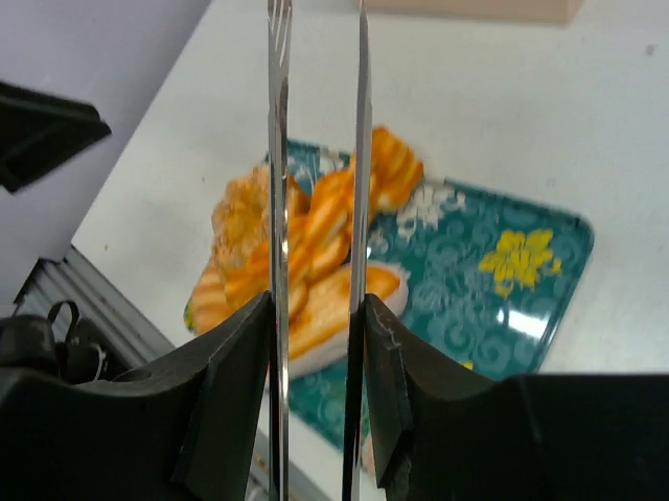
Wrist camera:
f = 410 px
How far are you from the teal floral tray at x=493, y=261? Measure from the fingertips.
I'd put it at 25.3 cm.
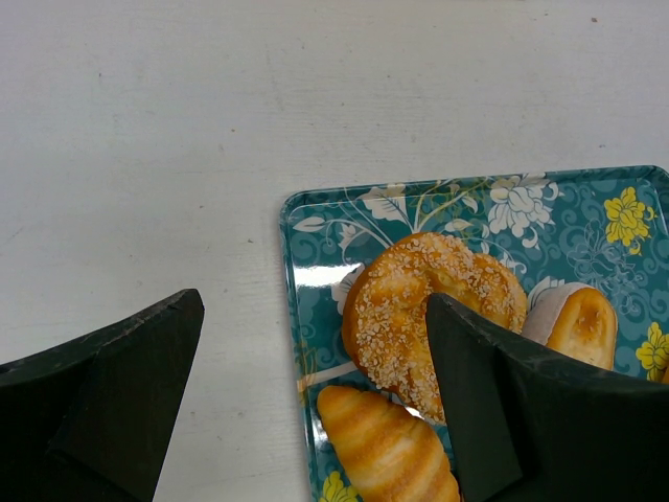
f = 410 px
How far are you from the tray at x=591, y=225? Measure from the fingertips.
I'd put it at 34.2 cm.
